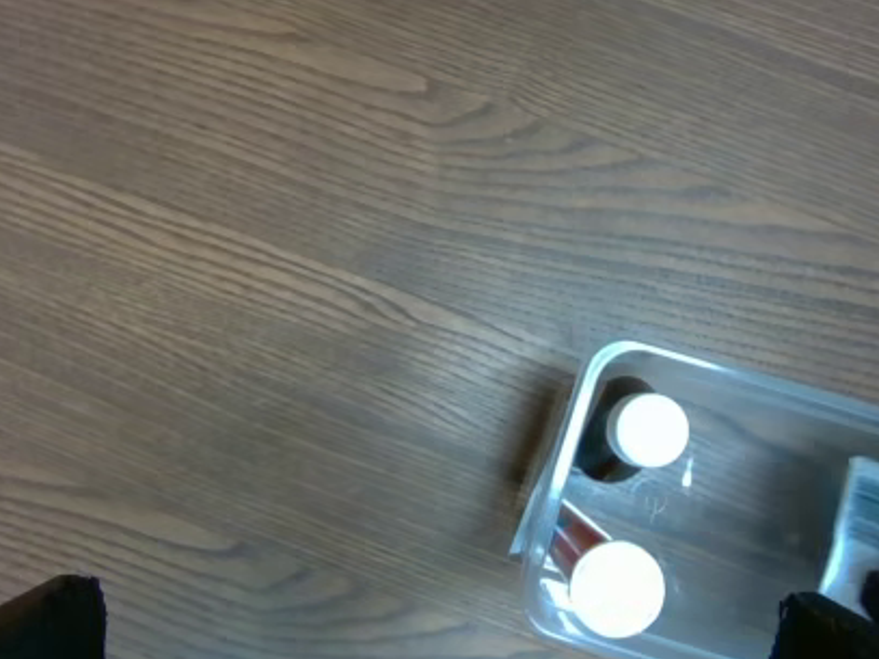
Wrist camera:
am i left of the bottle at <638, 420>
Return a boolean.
true
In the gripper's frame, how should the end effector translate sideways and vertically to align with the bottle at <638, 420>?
80 mm right; 69 mm down
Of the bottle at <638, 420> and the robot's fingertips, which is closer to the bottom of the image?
the robot's fingertips
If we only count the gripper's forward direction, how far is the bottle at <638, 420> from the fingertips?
172 mm
